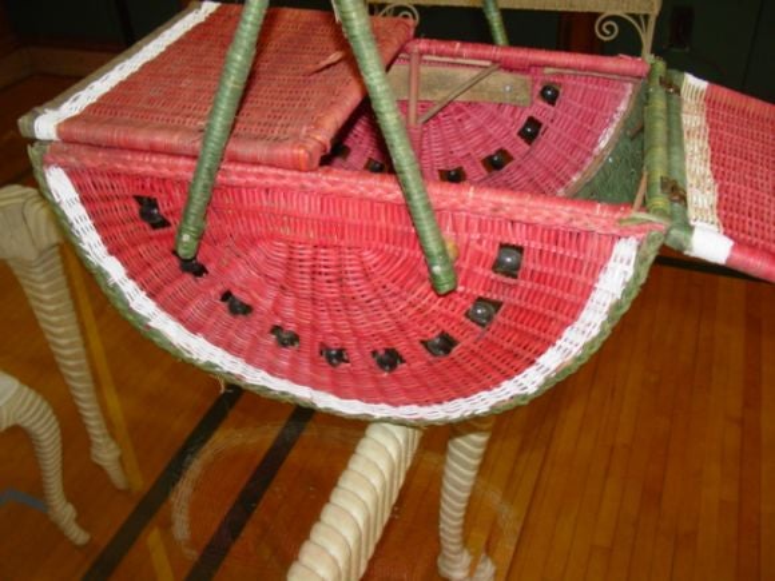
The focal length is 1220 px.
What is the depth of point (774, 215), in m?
0.857
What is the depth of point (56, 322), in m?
1.303
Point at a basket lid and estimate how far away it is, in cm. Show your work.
Location: (189, 84)
Endpoints: (23, 119), (410, 36)
Span in pixels = sqrt((410 - 23)^2 + (119 - 36)^2) = 396 px
Actual span ≈ 29.0 cm
Depth = focal length * actual span / span in pixels = 1220 * 29.0 / 396 = 89.3 cm
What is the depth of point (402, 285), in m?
0.849
